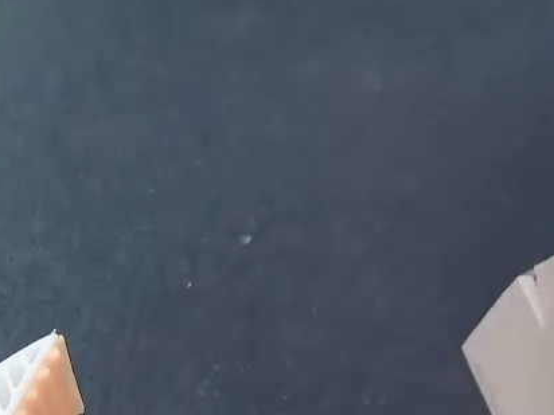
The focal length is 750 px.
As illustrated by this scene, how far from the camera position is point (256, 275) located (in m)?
0.351

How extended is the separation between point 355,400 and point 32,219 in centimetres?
18.5

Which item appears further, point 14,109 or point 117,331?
point 14,109

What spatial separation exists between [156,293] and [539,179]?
0.211m

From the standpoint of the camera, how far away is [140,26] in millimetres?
427

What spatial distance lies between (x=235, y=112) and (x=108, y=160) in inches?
2.92

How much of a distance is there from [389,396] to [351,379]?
19 millimetres

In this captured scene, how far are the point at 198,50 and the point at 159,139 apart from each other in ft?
0.214

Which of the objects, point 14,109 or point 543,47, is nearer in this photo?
point 14,109

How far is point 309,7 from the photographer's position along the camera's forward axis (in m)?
0.439

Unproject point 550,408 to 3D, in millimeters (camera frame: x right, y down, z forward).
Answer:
(103, 77, 260)

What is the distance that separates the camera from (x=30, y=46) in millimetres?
418

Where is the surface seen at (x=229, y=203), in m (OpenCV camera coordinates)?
(-0.024, -0.002, 0.369)

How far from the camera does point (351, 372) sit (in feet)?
1.080

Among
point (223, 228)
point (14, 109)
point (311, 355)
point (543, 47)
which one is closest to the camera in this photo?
point (311, 355)

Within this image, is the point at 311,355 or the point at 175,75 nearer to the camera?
the point at 311,355

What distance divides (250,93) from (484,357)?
0.190 metres

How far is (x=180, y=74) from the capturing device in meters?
0.409

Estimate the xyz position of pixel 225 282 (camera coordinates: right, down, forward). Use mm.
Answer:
(-25, 35, 349)

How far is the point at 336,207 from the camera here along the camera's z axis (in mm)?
371

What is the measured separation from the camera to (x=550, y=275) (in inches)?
9.54

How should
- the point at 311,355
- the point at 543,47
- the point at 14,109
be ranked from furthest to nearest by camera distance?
the point at 543,47, the point at 14,109, the point at 311,355

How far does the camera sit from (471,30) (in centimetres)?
43.6
